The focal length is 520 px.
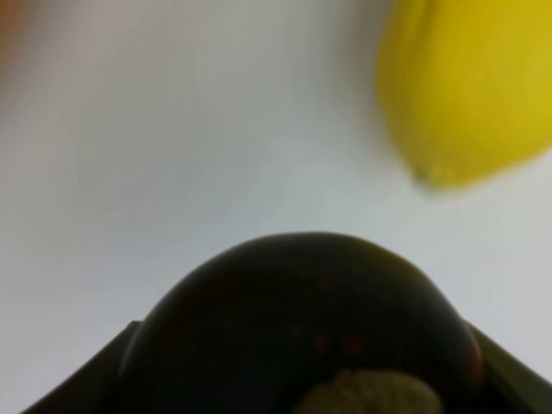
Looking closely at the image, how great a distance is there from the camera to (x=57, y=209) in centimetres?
19.9

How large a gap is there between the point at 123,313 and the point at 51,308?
0.094ft

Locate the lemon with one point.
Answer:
(470, 86)

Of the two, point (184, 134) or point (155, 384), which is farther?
point (184, 134)

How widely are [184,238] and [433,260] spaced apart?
9.8 centimetres

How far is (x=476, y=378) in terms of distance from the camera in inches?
3.78

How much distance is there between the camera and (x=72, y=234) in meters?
0.202

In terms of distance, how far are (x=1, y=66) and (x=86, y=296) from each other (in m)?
0.089

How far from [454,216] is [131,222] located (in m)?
0.124

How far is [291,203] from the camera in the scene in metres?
0.199

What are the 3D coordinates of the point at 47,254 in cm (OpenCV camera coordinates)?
(-9.0, 1.7, 20.4)

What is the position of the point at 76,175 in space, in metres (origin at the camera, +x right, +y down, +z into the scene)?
(-0.076, -0.013, 0.197)

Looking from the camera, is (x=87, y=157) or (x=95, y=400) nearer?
(x=95, y=400)

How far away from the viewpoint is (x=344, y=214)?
20.2 centimetres

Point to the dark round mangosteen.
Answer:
(302, 328)

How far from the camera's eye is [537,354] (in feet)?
0.711

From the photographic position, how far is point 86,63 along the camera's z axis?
0.184 m

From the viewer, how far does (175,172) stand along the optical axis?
0.197 metres
